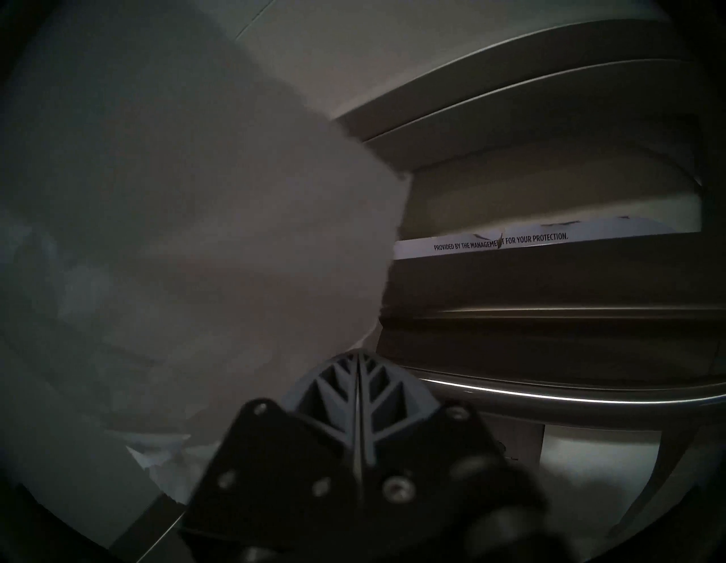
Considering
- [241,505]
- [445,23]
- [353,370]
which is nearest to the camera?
[241,505]

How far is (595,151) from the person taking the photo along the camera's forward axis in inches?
6.18

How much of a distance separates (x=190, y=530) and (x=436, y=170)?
0.804 ft

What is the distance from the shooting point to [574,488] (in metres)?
0.225

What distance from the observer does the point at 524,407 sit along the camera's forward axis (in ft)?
0.641

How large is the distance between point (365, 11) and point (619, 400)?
326 mm

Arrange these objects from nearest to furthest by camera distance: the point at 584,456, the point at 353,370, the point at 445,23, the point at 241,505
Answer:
the point at 241,505, the point at 353,370, the point at 445,23, the point at 584,456

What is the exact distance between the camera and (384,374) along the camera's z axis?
0.106 meters

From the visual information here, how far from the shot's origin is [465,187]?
217mm

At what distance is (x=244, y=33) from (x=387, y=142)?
180mm

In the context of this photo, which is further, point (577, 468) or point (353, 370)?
point (577, 468)

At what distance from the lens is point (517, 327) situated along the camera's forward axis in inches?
9.85

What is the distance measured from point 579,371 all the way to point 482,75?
0.261 m

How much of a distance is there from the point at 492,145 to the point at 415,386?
0.544 feet

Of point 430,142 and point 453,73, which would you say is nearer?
point 453,73

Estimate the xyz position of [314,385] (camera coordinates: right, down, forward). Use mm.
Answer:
(-15, 38, 96)

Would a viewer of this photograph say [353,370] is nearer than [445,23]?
Yes

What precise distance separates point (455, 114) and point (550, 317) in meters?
0.187

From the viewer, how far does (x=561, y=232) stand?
18.7 centimetres

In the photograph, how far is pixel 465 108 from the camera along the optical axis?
168 millimetres

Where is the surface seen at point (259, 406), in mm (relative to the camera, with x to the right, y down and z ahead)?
(-30, 38, 80)

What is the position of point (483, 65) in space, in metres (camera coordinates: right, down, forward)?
(0.077, -0.131, 0.148)

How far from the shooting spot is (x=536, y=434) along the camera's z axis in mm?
272
